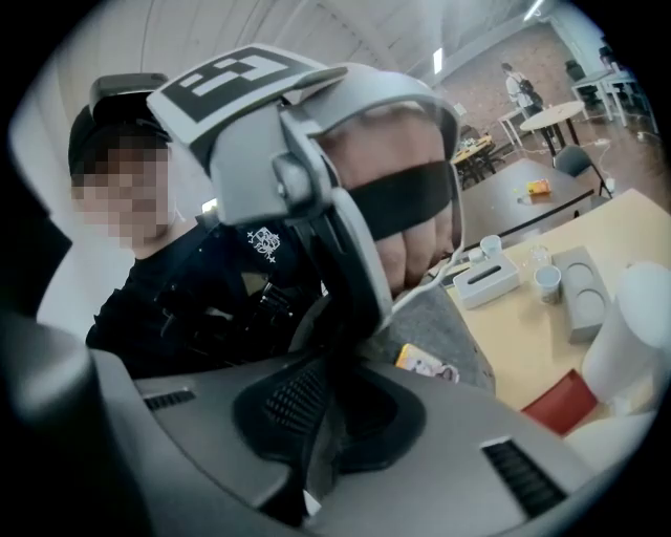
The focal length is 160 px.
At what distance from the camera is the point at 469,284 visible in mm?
445

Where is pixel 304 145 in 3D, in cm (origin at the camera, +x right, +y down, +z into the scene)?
(-1.1, -4.2, 4.5)

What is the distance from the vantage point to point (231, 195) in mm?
54

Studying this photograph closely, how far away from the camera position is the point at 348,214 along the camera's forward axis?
5.6 centimetres

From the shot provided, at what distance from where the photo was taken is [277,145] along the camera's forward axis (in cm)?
4.7

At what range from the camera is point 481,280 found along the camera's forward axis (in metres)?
0.42

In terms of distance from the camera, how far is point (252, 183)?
5.2 cm

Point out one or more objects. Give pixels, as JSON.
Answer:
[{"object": "table", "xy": [545, 351]}, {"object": "grey fabric bag", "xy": [450, 335]}]

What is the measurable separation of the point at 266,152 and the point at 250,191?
0.02 m

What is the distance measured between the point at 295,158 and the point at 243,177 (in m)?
0.02

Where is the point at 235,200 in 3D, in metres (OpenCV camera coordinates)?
(-0.041, -0.028, 0.055)

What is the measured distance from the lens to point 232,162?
4.7 cm

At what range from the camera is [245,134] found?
1.70 inches
